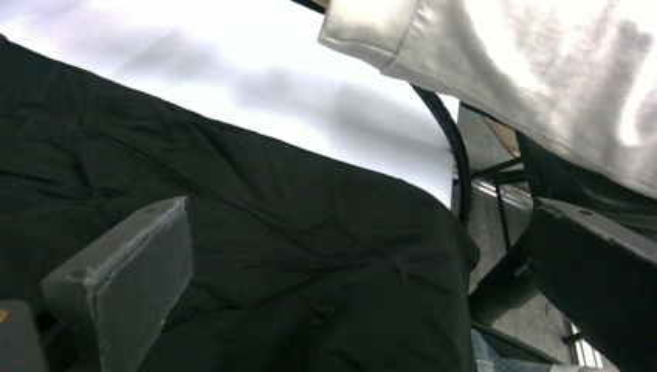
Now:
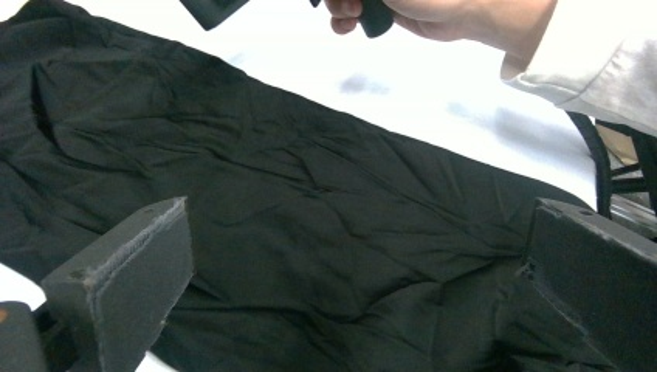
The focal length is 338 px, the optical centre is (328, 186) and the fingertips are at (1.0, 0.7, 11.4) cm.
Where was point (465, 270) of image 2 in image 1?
[280, 289]
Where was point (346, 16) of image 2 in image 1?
out of view
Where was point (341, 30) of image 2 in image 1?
out of view
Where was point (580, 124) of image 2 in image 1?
[431, 105]
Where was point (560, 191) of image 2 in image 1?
[414, 188]
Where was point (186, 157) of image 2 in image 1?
out of view
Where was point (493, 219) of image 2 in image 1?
[327, 222]
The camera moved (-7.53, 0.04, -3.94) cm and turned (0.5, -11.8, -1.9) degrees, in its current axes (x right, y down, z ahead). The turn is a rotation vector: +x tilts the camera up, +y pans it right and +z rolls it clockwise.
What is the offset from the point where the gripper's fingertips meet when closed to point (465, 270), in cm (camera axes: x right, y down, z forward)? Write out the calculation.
Match in image 1: (280, 289)
Lens distortion: small
With the camera's turn undone = (280, 289) rotated by (-0.5, 11.8, 1.9) degrees = (346, 291)
Parallax in x = 346 - 465 = -119 px
Pixels from centre = 346 - 328 = 18 px
Depth = (focal length * move right - pixels from centre * move ahead) / parallax = (338 * (-7.53) - 18 * (-3.94)) / (-119) = (-2545.14 - (-70.92)) / (-119) = -2474.22 / (-119) = 20.8 cm
Right of the camera = (x - centre x) * depth / focal length = (465 - 328) * 20.8 / 338 = 8.4 cm
Down from the camera = (y - centre y) * depth / focal length = (270 - 186) * 20.8 / 338 = 5.2 cm
Offset = (right, down, depth) - fingertips = (8.4, 5.2, 20.8) - (1.0, 0.7, 11.4) = (7.4, 4.5, 9.4) cm
Between the fingers? no
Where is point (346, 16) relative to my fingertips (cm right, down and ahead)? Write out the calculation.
Match in image 1: out of view, so can't triangulate
Depth: about 24.0 cm
Right of the camera = (x - centre x) * depth / focal length = (346 - 328) * 24.0 / 338 = 1.3 cm
Down from the camera = (y - centre y) * depth / focal length = (16 - 186) * 24.0 / 338 = -12.1 cm
Offset = (right, down, depth) - fingertips = (1.3, -12.1, 24.0) - (1.0, 0.7, 11.4) = (0.3, -12.8, 12.6) cm
Between the fingers? no
